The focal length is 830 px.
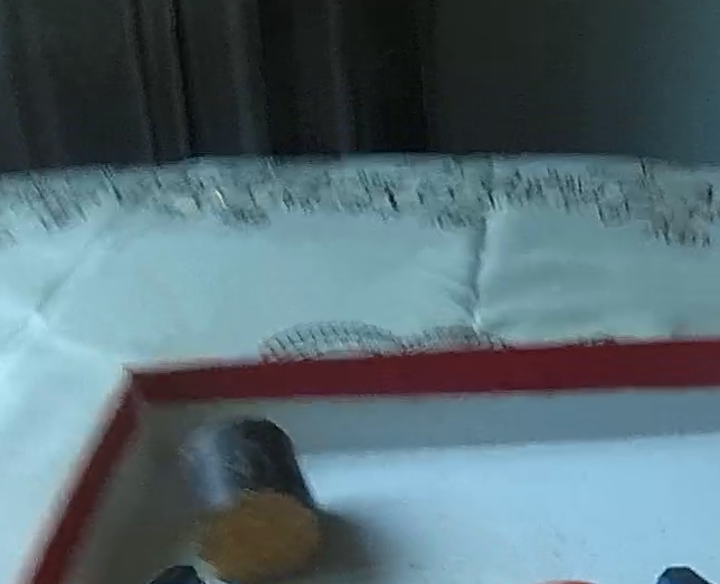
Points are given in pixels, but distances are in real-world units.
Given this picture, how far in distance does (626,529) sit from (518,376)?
0.060 m

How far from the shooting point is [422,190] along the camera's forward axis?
486 millimetres

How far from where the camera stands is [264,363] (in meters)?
0.261

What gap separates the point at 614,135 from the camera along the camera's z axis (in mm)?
1114

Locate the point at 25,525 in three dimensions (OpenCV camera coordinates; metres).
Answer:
(-0.108, 0.072, 0.244)

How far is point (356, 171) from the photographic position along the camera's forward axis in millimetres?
529

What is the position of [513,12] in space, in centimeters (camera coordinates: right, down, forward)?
(21.1, -40.1, 112.7)

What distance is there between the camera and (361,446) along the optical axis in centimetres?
26.2

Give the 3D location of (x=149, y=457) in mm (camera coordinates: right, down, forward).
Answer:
(-68, 52, 259)

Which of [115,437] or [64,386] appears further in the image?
[64,386]

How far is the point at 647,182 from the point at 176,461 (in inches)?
13.71

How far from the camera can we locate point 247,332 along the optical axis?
348 mm

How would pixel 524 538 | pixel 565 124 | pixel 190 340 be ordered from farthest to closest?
pixel 565 124
pixel 190 340
pixel 524 538

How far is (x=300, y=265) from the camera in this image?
15.82 inches

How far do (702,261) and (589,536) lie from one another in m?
0.213

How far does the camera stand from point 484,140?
1235 millimetres

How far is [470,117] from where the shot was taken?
48.55 inches

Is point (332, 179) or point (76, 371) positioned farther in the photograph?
point (332, 179)

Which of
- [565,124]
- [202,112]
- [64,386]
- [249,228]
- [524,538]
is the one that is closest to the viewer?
[524,538]

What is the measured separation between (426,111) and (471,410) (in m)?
1.062

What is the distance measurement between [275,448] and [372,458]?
49mm

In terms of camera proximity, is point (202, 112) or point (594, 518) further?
point (202, 112)

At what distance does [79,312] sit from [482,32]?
93.2cm
